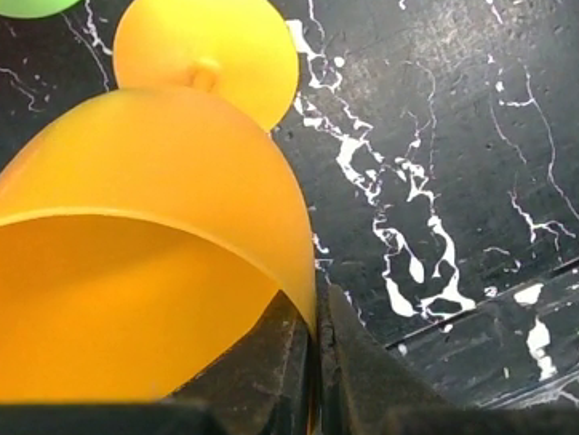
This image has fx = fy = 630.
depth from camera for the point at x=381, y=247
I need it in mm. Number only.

304

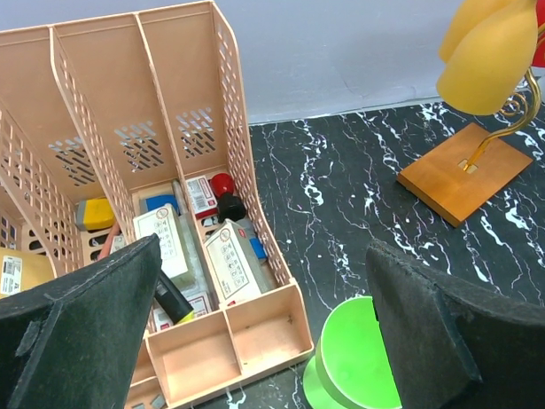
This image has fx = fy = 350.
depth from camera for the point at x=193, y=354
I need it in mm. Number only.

392

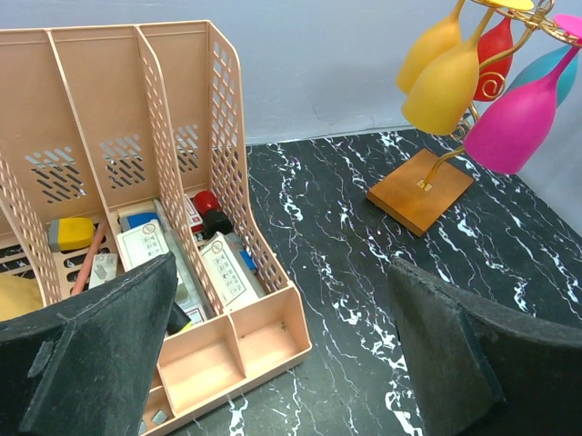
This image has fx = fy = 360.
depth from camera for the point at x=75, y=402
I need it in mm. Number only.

78

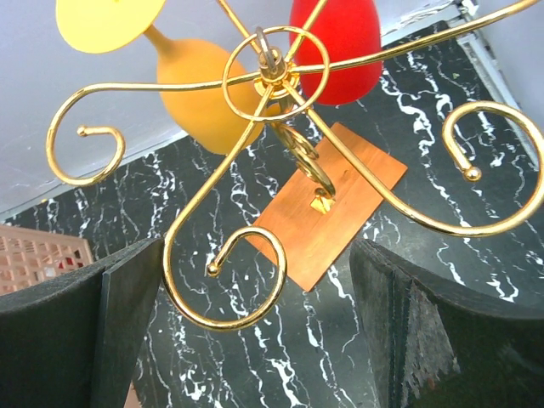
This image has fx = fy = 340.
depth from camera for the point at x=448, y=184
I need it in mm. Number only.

441

